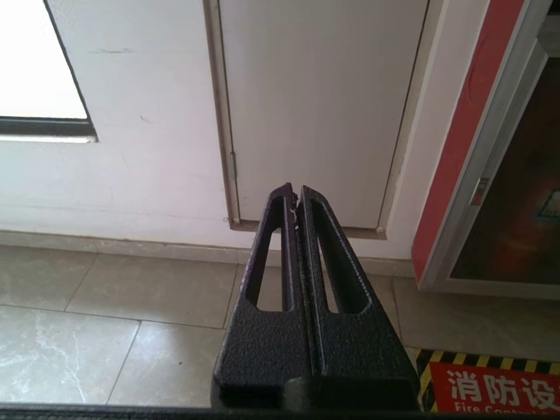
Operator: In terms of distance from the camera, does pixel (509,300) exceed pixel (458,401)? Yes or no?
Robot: yes
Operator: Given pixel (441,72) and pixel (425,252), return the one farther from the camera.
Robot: pixel (425,252)
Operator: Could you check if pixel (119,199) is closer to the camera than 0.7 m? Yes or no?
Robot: no
